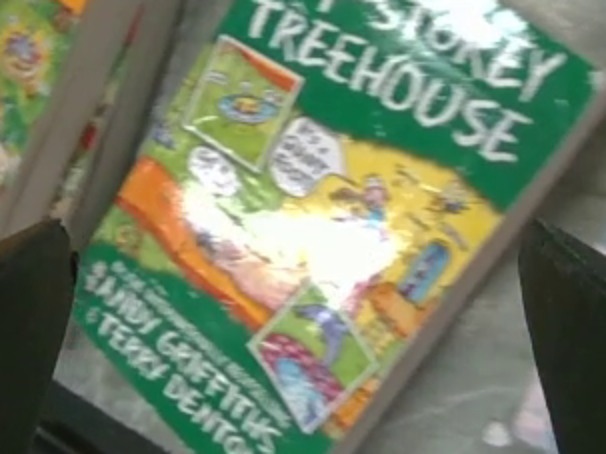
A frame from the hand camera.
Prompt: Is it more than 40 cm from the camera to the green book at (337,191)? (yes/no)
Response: no

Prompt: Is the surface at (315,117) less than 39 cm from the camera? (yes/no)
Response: yes

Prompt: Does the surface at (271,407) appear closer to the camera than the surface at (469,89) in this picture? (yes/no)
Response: no

